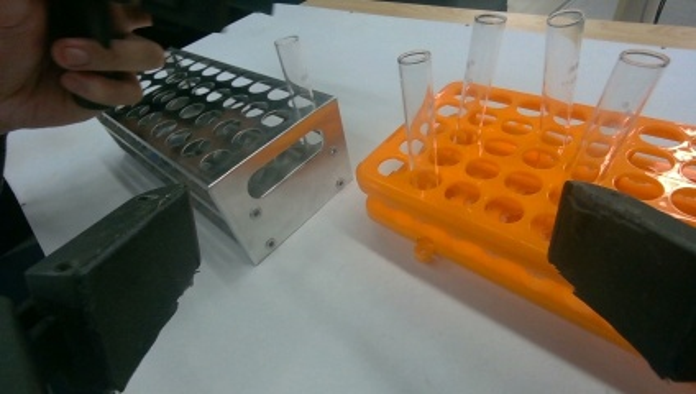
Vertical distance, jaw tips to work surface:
4 inches
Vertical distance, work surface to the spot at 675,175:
2 inches
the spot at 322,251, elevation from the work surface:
0 inches
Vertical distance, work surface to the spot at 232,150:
3 inches
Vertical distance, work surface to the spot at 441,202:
2 inches
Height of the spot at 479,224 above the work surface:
2 inches
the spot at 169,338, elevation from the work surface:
0 inches
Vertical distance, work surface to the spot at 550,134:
2 inches
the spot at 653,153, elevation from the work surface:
2 inches
